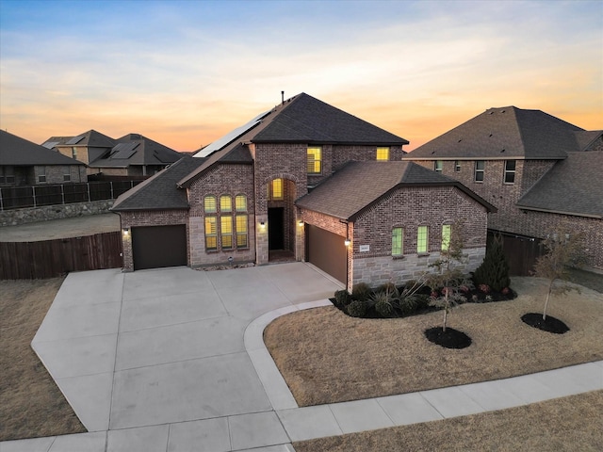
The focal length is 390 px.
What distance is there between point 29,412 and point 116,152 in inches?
2260

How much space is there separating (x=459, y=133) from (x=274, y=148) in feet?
61.9

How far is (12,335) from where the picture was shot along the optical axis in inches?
504

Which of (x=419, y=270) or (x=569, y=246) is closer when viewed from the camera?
(x=569, y=246)

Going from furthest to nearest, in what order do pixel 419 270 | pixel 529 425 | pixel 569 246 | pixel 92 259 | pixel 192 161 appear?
pixel 192 161 > pixel 92 259 > pixel 419 270 > pixel 569 246 > pixel 529 425

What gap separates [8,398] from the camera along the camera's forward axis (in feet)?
30.4

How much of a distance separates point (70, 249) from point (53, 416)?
42.9ft

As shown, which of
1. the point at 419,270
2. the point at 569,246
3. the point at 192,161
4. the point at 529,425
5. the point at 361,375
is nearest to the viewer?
the point at 529,425

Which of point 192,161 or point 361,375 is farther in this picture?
point 192,161

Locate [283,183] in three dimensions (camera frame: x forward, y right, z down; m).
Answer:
(23.44, -1.10, -2.56)

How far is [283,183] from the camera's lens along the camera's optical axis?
23438mm

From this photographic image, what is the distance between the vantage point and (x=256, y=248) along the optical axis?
21.6 meters

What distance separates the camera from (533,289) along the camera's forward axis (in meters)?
17.4

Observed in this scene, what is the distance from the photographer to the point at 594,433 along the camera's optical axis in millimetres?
8125

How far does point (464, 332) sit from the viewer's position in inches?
506

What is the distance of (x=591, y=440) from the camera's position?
792cm

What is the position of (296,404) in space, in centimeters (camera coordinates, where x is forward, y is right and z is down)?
(905, -12, 411)

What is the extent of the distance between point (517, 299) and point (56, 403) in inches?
636

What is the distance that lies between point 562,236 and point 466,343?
5559 mm

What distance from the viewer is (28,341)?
485 inches

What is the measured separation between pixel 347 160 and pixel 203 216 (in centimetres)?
917

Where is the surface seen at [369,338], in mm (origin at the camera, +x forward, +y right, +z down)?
(12359, 2150, 3544)
